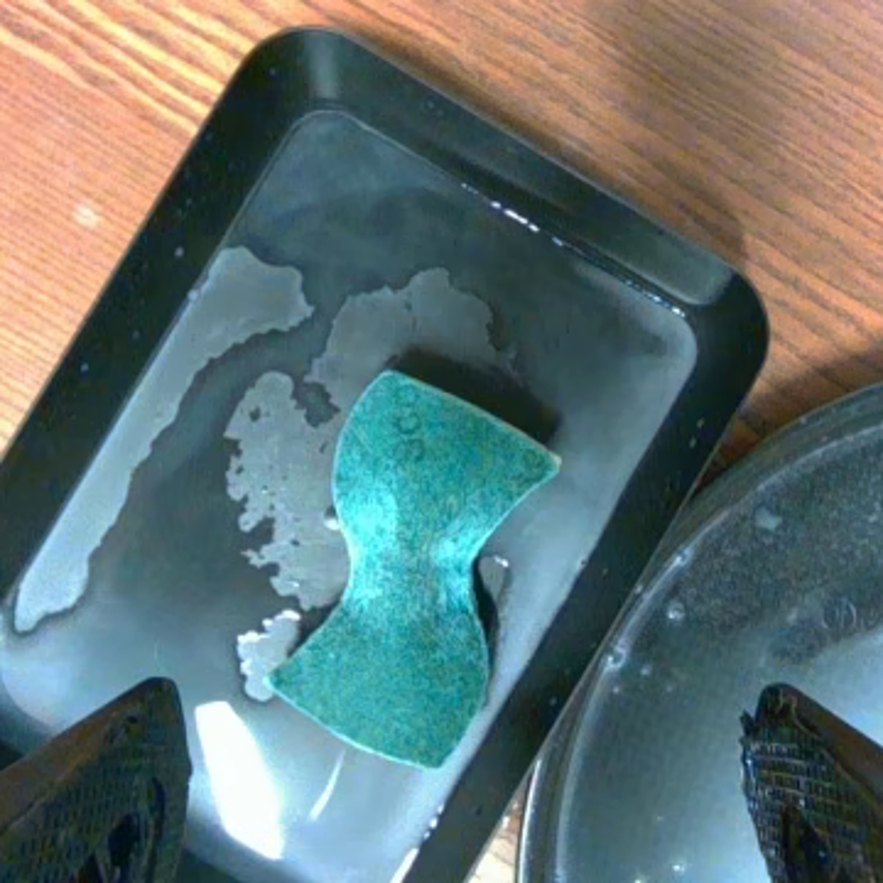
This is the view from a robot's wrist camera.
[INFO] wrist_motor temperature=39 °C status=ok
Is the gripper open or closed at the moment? The gripper is open, with its two fingers far apart.
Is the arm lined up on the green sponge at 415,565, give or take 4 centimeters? no
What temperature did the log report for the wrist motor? 39 °C
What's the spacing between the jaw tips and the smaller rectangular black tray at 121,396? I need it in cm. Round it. 22
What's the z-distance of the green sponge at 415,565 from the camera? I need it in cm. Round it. 26
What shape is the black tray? Rectangular with rounded corners
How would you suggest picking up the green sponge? Grip it gently across its narrow middle, since it is likely soft and may be wet.
